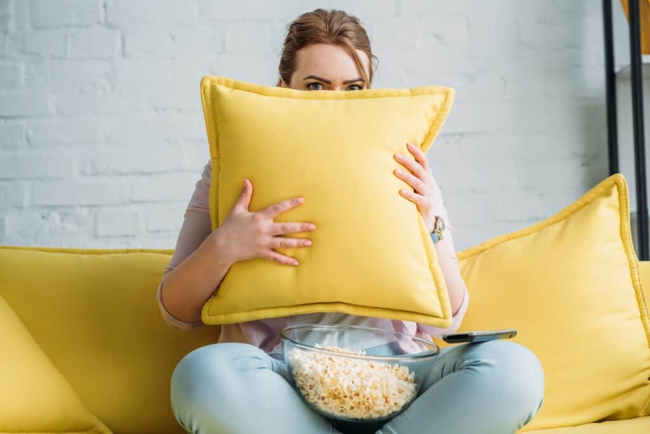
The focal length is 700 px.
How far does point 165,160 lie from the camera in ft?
6.30

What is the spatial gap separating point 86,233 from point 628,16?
1580mm

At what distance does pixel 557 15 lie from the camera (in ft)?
6.59

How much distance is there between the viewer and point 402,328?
121 cm

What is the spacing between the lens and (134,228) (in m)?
1.91

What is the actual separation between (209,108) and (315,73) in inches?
10.4

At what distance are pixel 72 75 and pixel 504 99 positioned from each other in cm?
120

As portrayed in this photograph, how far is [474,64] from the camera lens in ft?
6.52

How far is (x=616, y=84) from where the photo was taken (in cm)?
199

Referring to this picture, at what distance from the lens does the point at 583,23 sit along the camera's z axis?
6.61 ft

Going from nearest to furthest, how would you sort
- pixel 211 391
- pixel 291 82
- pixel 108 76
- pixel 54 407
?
pixel 211 391
pixel 54 407
pixel 291 82
pixel 108 76

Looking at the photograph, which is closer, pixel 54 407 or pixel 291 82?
pixel 54 407

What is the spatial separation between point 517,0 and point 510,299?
108cm

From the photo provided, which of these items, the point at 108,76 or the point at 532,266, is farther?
the point at 108,76

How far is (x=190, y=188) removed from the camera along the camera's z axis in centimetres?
192

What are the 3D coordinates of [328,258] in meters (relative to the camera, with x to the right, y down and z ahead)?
(0.01, 0.06, 1.03)

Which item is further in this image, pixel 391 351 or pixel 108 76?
pixel 108 76

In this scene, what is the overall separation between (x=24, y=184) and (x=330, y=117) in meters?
1.14

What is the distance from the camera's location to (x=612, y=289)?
1.27 meters

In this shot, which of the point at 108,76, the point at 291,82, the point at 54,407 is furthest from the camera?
the point at 108,76

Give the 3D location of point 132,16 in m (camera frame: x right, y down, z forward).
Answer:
(-0.53, -0.55, 1.94)

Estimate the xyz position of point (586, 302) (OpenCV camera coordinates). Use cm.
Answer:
(46, 15, 125)

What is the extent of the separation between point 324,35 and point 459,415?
0.77m
